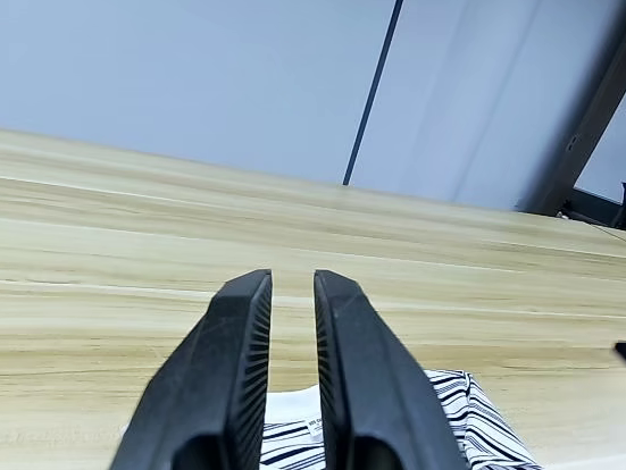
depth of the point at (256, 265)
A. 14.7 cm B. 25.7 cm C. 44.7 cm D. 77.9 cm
C.
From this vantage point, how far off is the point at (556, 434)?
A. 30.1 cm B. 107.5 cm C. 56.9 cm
A.
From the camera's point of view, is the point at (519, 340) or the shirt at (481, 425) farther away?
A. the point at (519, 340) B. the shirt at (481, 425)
A.
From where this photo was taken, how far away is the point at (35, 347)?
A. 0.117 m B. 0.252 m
B.
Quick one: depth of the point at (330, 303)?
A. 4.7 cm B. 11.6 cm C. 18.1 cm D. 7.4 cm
D.
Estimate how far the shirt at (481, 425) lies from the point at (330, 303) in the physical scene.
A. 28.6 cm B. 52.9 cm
A.
